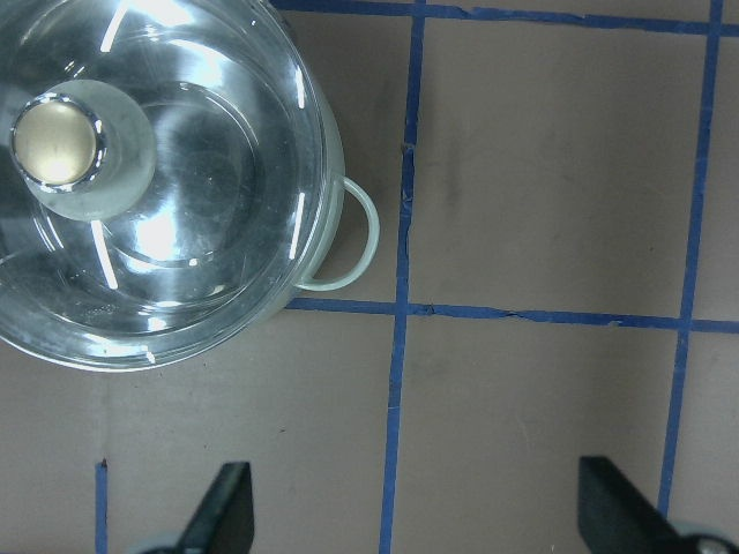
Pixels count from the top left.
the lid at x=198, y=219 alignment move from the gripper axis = Left by 137 millimeters and up by 73 millimeters.
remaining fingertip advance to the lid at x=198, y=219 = 234 millimeters.
